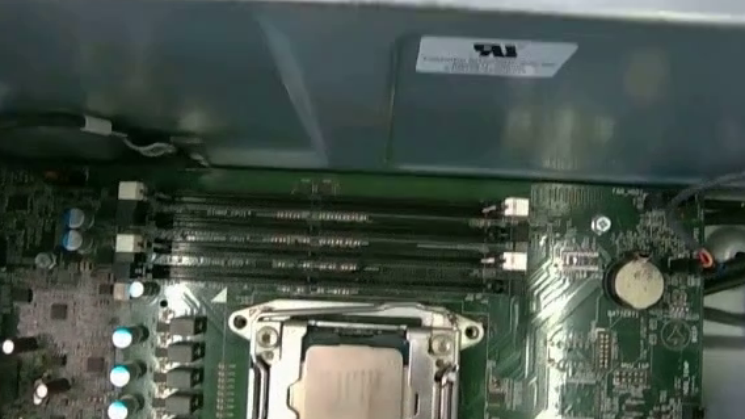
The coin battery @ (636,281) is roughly 22mm across.
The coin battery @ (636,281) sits 208mm from the camera.
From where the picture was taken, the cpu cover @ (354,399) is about 203mm away.
